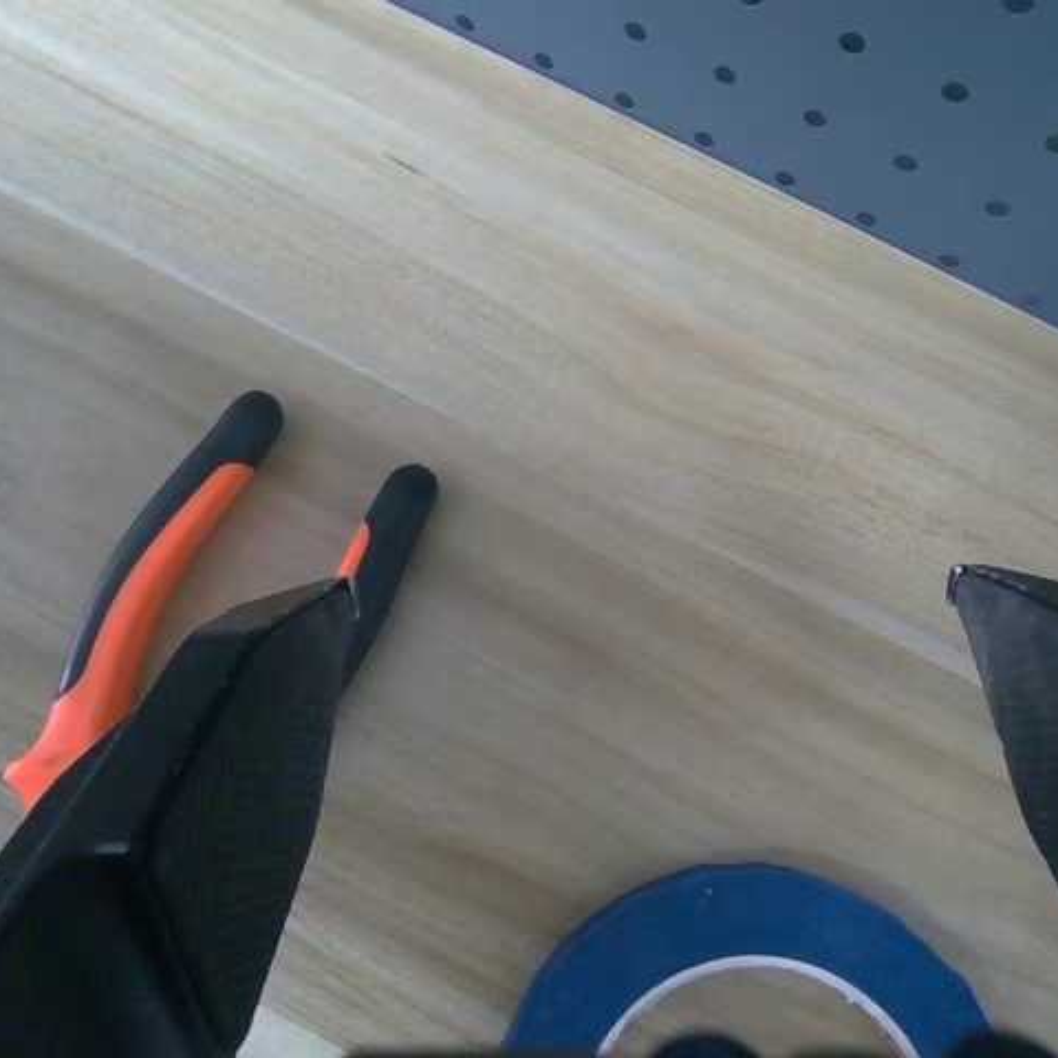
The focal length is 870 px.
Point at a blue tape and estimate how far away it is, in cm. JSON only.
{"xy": [752, 907], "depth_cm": 18.1}
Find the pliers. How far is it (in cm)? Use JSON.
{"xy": [150, 596], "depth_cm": 17.7}
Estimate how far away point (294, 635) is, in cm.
8.4
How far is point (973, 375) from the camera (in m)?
0.233
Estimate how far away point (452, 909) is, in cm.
18.1
